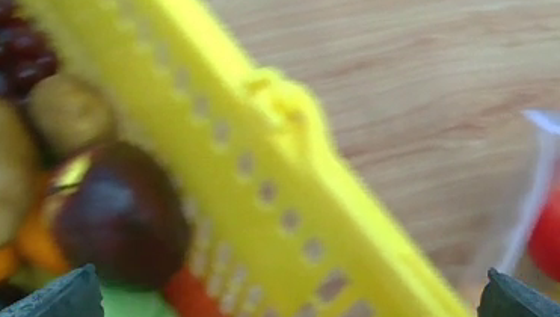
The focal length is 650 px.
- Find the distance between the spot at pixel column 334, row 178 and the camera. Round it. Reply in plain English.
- Roughly 0.23 meters.
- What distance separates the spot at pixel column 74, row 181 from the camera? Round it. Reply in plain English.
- Maybe 0.33 meters.
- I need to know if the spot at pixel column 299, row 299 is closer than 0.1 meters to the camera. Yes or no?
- No
